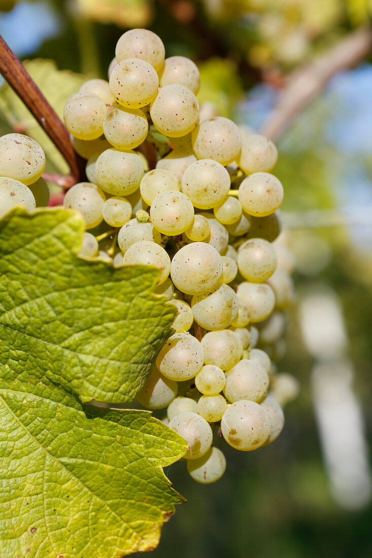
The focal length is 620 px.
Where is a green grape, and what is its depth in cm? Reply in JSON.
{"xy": [175, 110], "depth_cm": 17.2}
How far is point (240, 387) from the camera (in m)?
0.178
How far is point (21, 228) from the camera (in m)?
0.146
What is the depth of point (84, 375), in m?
0.155
